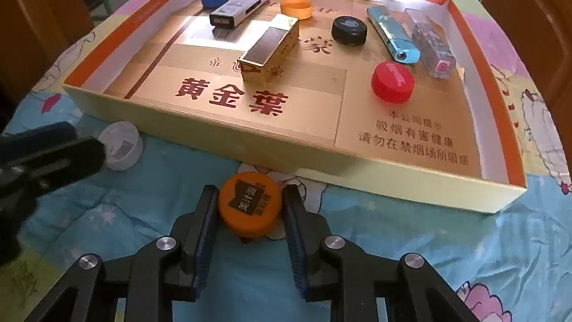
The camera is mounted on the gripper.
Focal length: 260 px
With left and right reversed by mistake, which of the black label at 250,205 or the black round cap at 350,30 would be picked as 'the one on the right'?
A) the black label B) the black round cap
A

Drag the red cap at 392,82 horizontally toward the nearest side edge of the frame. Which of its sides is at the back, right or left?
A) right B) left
B

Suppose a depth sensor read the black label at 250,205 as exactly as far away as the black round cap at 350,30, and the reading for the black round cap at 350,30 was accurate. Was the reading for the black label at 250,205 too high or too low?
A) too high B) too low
A

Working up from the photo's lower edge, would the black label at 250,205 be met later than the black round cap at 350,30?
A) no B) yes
A

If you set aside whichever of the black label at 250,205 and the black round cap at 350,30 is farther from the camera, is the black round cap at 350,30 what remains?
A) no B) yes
A

